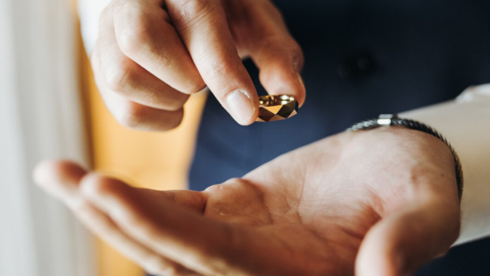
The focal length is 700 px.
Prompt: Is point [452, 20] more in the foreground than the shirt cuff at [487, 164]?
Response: No.

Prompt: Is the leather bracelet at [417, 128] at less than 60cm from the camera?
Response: Yes.

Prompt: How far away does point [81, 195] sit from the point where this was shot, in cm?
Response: Depth: 21.3cm.

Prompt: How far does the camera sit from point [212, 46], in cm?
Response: Roughly 29.5cm.

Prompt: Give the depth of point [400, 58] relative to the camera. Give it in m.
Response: Somewhere near 0.429m.

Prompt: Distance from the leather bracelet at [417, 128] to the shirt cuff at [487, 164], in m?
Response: About 0.038m, straight-line.

